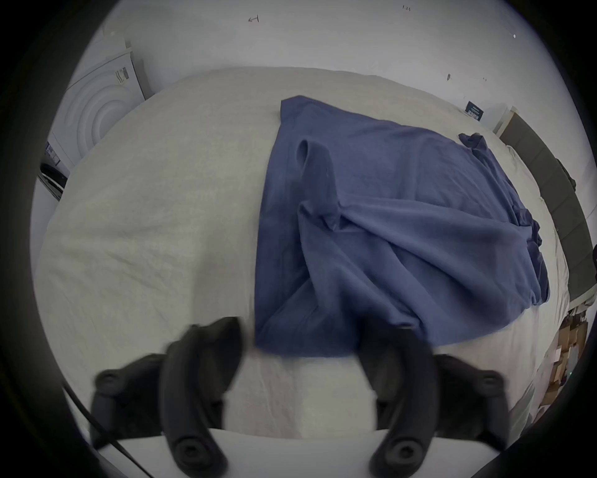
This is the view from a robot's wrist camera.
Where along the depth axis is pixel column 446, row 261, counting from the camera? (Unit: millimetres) 147 mm
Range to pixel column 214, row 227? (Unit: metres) 0.139 m
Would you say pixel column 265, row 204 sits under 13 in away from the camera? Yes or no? Yes
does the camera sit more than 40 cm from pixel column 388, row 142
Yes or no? No
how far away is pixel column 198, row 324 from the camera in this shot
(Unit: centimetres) 10.6 cm
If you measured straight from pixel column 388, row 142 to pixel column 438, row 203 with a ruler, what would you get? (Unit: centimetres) 11.0 cm
